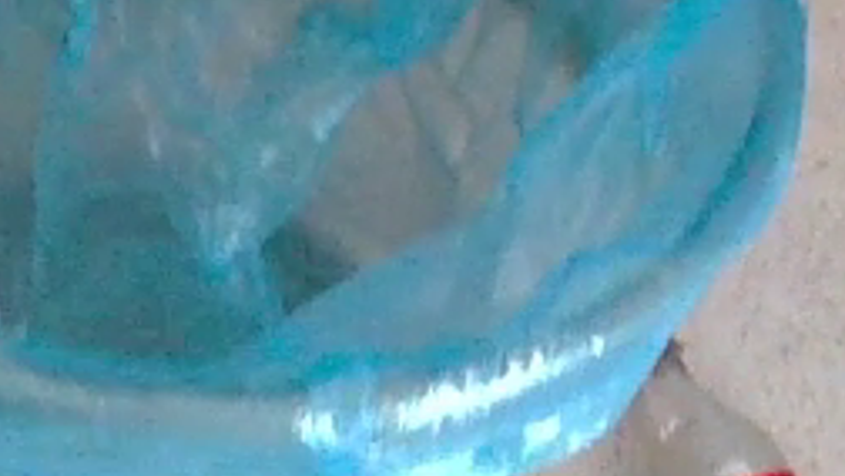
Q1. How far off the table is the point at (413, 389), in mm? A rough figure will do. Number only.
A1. 283

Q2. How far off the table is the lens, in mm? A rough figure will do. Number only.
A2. 467

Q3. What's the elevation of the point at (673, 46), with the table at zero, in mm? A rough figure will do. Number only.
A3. 266

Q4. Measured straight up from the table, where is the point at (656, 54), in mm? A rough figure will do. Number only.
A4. 263

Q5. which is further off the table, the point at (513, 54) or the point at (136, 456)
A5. point at (136, 456)

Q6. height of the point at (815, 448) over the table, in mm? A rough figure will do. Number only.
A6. 0

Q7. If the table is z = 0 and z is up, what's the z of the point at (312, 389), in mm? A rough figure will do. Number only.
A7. 284

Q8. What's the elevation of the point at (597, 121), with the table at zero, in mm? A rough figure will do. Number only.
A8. 252

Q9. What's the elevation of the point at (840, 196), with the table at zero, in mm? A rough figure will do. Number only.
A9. 0

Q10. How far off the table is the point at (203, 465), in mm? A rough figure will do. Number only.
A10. 276

